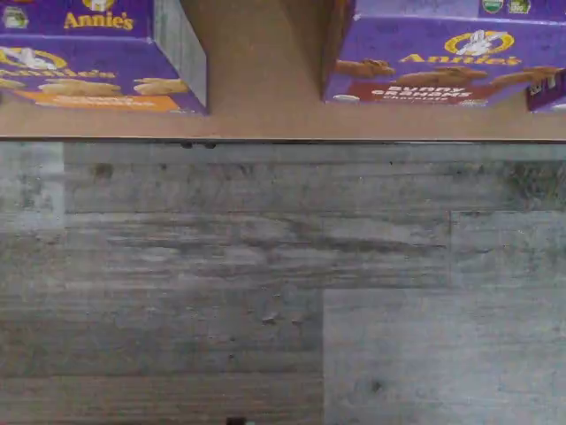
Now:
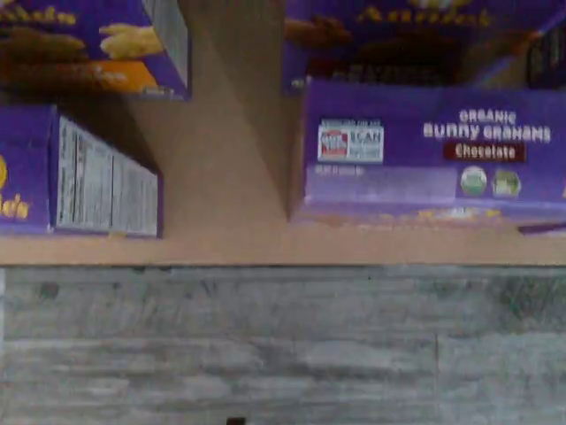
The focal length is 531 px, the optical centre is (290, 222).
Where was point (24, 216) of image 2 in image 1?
[129, 29]
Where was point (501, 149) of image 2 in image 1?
out of view
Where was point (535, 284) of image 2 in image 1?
[542, 168]
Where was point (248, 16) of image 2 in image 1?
out of view
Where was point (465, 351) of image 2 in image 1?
[476, 227]
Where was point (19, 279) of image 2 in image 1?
[76, 160]
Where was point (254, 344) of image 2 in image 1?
[286, 220]
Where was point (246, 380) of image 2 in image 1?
[280, 251]
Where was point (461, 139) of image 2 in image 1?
out of view
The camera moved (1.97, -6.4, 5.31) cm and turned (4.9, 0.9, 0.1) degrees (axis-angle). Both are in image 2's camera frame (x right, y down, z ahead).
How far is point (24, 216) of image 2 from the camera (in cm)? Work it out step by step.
Match in image 1: (129, 29)
Lens distortion: small
Without the rotation = (129, 29) rotated by (-4.9, -0.9, -0.1) degrees = (124, 78)
Shift in y = 78 - 216 = -138 px
Pixels from centre = 78 - 222 = -144 px
Depth = (focal length * move down - pixels from centre * move ahead) / shift = (531 * (-6.4) - (-144) * 5.31) / (-138) = (-3398.4 - (-764.64)) / (-138) = -2633.76 / (-138) = 19.1 cm
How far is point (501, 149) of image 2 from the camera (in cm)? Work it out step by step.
Match in image 1: out of view, so can't triangulate
Estimated depth ~ 19.9 cm
